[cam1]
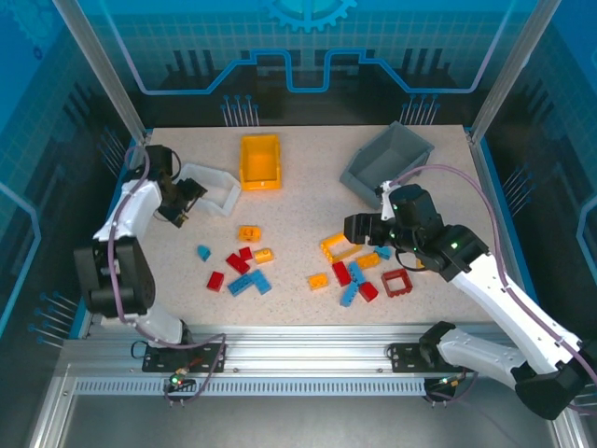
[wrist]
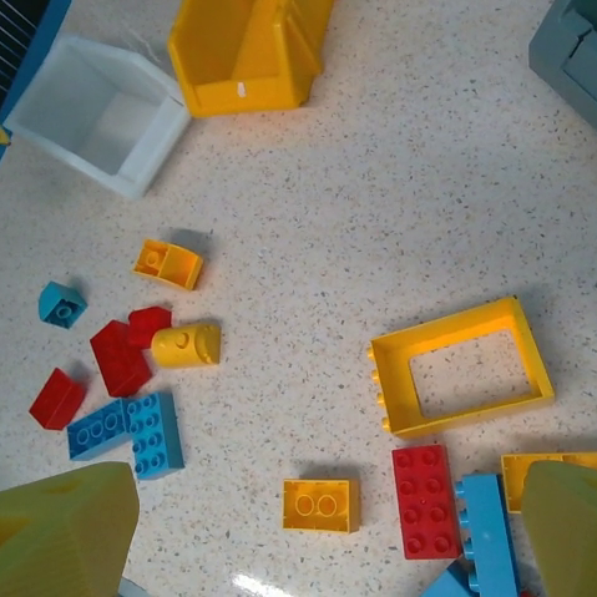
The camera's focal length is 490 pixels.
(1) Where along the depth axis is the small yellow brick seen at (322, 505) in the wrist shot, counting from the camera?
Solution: ~12 inches
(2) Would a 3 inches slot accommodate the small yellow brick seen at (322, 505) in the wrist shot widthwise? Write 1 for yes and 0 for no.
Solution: 1
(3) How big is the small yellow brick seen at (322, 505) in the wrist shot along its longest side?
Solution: ~2 inches
